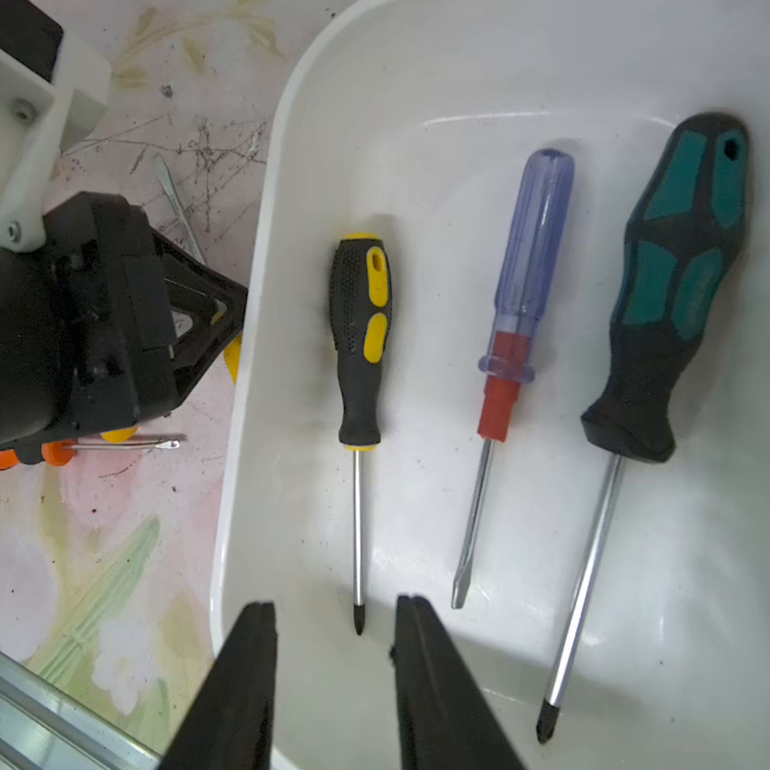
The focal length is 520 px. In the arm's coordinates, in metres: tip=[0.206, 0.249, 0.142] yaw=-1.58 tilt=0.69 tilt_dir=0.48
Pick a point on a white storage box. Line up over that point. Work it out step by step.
White storage box: at (516, 8)
Going straight down, the gripper lands at: (447, 506)
Gap right in the picture ~ 0.035 m
Gap up in the picture ~ 0.158 m
Picture right, in the arm's axes = (cos(yaw), sin(yaw)) = (cos(-1.58), sin(-1.58)) = (-0.009, -1.000)
Picture up, in the arm's axes = (-sin(yaw), cos(yaw)) = (1.000, -0.009)
Move = gap right * picture right + gap up * picture up = 0.035 * (-0.009, -1.000) + 0.158 * (1.000, -0.009) = (0.158, -0.036) m
Goal = tip + move = (0.206, 0.249) + (0.158, -0.036) = (0.364, 0.213) m
Distance to move = sqrt(0.158**2 + (-0.036)**2) = 0.162 m
Lined up to begin with (within 0.02 m)? 0.162 >= 0.02, so no
